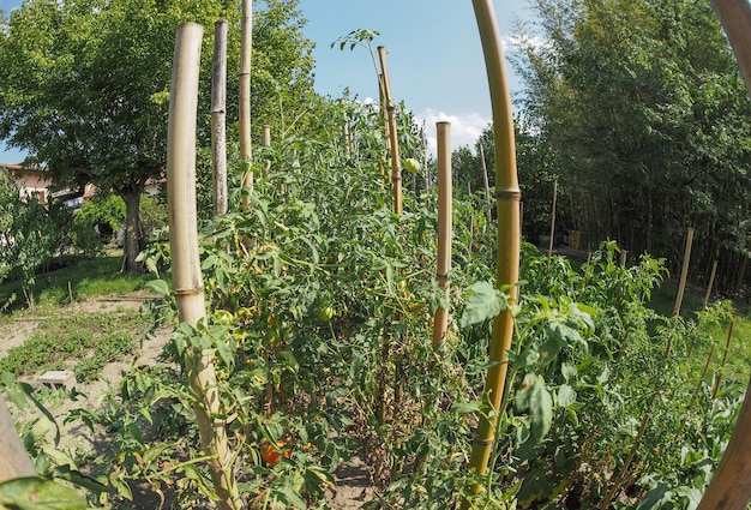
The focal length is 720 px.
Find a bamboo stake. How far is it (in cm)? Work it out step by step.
Location: (443, 226)
Edges: (436, 346), (445, 123)
Span in pixels = √((445 − 436)² + (346 − 123)²) = 223 px
Actual span ≈ 55.5 cm
Depth = focal length × actual span / span in pixels = 720 × 55.5 / 223 = 179.2 cm
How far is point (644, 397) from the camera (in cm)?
199.7
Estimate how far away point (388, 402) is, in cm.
210.2
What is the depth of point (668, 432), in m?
1.972
